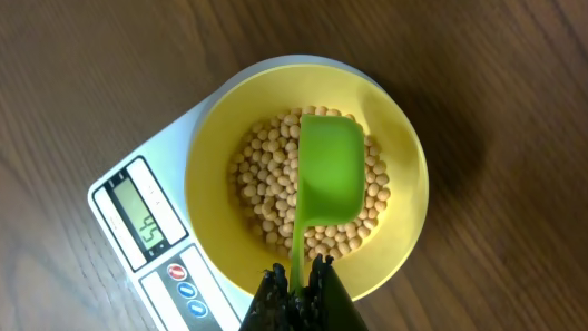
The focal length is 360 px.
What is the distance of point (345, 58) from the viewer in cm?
25.7

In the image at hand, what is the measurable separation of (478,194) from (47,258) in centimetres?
32.9

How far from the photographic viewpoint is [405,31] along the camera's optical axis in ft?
0.826

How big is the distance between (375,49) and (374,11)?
1.07 inches

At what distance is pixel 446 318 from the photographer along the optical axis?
0.240m

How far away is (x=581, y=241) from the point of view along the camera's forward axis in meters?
0.230

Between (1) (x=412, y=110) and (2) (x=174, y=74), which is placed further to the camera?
(2) (x=174, y=74)

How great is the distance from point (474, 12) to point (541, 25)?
4.3 cm

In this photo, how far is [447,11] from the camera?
0.815ft

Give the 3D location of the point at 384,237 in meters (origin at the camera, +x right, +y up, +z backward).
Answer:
(0.049, -0.039, -0.195)

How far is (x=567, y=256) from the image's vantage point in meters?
0.231

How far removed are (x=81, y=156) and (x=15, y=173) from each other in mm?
63

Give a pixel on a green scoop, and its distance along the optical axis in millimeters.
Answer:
[333, 172], 123 millimeters

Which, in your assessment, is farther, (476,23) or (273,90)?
(476,23)

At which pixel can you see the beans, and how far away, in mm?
[260, 194], 211 mm

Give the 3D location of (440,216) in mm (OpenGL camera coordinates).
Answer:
(98, -35, -243)

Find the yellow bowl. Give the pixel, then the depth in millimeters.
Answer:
(410, 183), 182 millimeters

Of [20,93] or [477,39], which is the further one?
[20,93]

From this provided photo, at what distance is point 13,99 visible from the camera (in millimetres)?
296

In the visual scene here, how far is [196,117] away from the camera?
246 mm
